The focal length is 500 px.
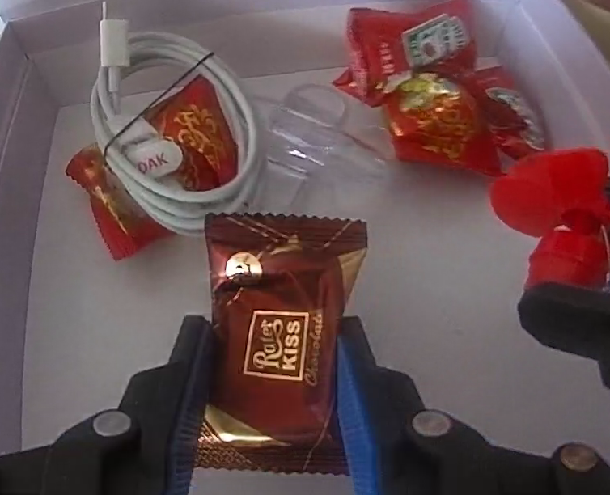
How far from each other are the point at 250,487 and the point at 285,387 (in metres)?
0.05

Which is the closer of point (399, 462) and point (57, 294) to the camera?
point (399, 462)

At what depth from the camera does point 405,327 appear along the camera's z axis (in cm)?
15.9

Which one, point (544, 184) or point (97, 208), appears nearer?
point (544, 184)

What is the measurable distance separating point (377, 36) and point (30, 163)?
138 millimetres

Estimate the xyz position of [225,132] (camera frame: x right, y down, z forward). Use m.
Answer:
(-0.026, -0.038, 0.158)

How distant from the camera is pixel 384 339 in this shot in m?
0.16

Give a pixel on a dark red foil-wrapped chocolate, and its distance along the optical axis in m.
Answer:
(277,338), 0.117 m

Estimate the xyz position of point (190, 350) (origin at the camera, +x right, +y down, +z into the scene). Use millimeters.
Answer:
(-23, 22, 100)

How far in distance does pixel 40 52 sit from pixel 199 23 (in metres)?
0.07

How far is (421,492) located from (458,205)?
0.419 feet

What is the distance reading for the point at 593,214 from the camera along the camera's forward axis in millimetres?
103

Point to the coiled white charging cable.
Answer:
(168,120)

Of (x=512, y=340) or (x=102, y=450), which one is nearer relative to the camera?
(x=102, y=450)

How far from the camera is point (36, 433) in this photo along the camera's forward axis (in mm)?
140

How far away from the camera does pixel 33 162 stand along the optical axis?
0.17 meters

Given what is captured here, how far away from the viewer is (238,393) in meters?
0.11

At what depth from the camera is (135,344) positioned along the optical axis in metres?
0.16

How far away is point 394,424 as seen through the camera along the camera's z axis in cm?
8.0
